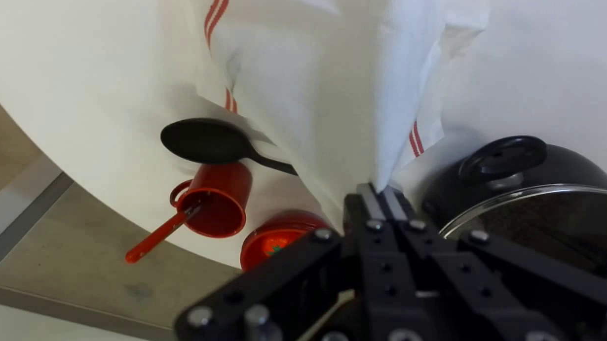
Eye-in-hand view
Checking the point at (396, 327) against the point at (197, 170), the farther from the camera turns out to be the point at (197, 170).
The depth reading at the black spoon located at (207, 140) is 465mm.
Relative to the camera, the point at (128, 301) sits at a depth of 2109mm.
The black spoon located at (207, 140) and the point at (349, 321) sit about 406mm from each other.
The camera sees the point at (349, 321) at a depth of 88mm.
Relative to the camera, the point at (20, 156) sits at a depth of 1627mm.
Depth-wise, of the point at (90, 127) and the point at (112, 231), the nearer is the point at (90, 127).
